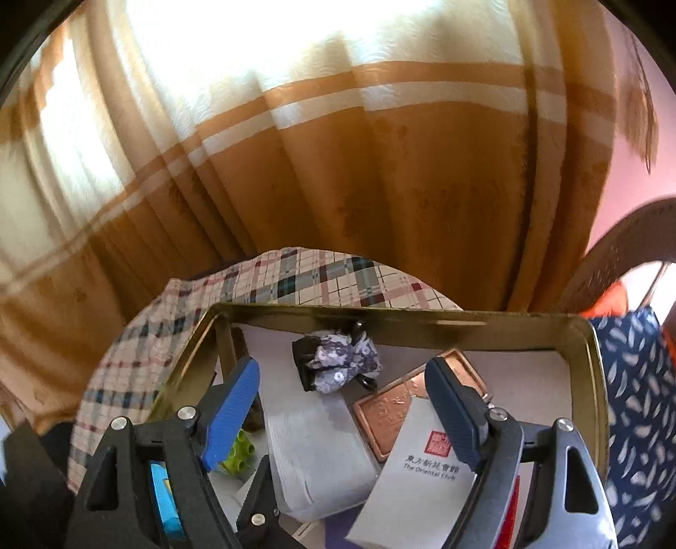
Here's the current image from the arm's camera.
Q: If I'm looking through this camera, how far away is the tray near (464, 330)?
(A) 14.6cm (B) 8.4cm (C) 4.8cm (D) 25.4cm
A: A
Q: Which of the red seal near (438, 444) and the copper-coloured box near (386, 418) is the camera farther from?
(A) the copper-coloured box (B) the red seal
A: A
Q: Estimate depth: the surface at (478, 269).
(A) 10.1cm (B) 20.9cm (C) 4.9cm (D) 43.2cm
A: D
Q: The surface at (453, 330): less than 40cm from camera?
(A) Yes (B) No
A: A
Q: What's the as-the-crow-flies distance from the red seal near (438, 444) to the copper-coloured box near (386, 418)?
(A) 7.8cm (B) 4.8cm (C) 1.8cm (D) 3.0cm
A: B
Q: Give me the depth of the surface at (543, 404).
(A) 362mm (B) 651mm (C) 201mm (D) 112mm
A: D
